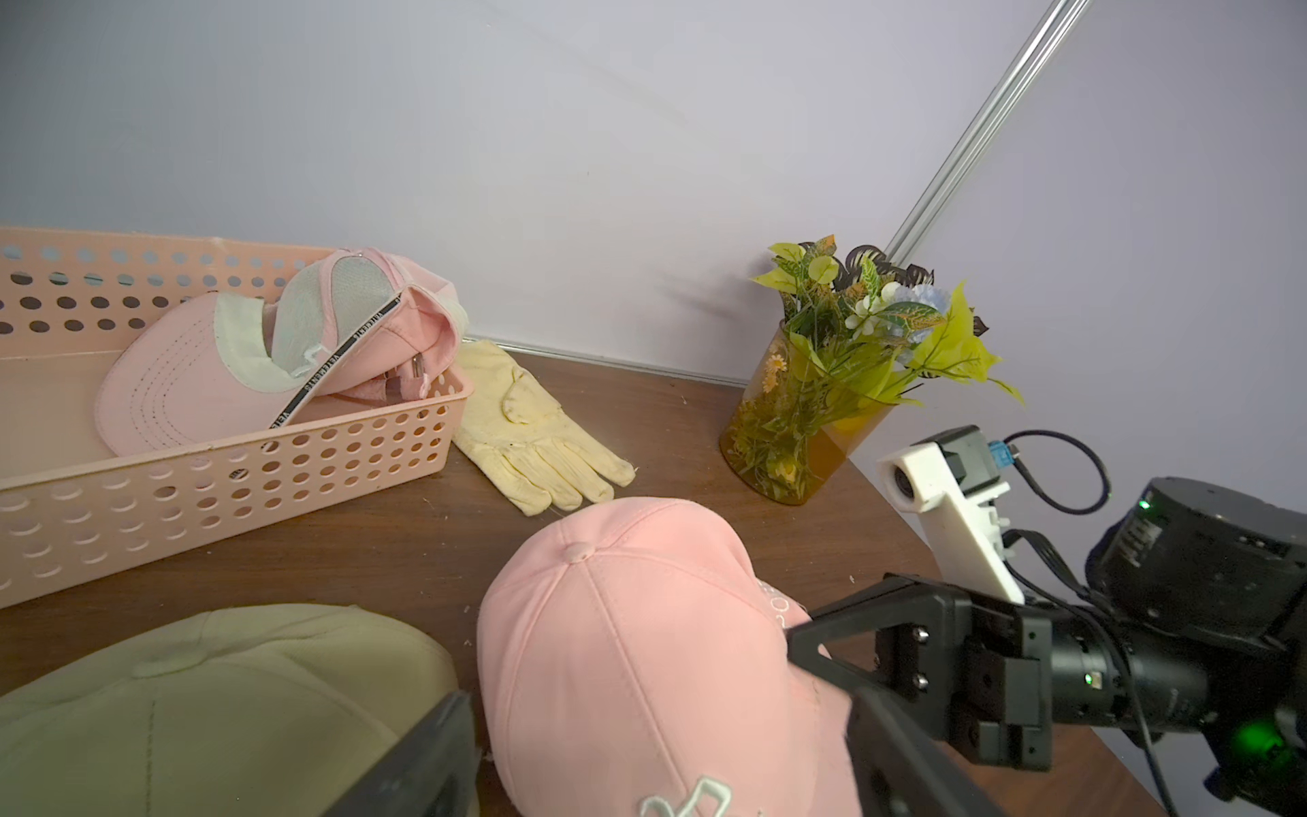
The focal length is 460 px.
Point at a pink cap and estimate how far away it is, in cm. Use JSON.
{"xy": [636, 651], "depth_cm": 16.6}
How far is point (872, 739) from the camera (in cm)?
8.4
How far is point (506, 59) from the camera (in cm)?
41.3
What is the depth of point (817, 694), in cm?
21.9
